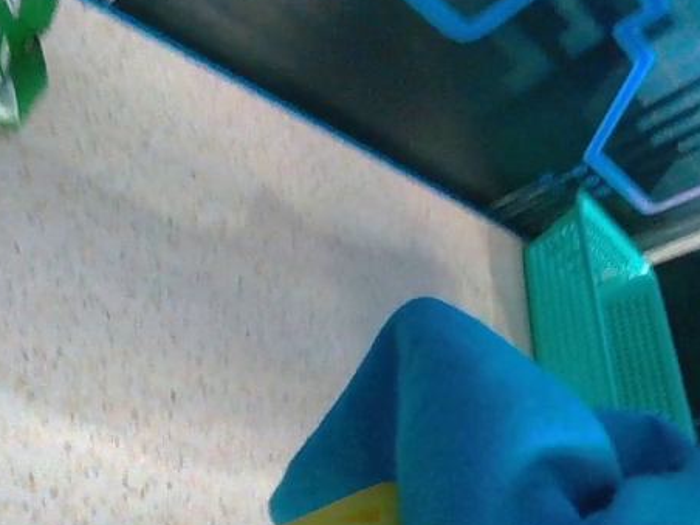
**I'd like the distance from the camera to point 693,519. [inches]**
2.7

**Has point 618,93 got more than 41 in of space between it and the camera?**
No.

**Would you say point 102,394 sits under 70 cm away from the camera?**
Yes.

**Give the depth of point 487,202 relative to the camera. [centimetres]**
77.3

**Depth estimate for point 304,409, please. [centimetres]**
43.6

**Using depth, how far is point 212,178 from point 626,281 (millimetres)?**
681

